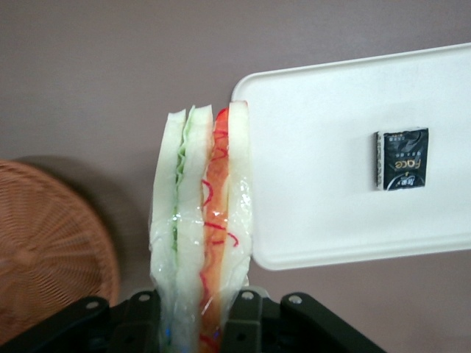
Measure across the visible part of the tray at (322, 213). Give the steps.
Real size ≈ 27.2 cm
Edges: (350, 61), (376, 258)
Size in the image = √((376 - 350)² + (258 - 61)²) = 199 px
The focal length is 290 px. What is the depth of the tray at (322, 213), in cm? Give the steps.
Depth = focal length × real size / size in the image = 290 × 27.2 / 199 = 39.6 cm
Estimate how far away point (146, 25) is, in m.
0.348
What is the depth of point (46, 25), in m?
0.350
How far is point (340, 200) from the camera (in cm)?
39.1
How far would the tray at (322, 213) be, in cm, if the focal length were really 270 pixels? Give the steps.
Depth = focal length × real size / size in the image = 270 × 27.2 / 199 = 36.9 cm
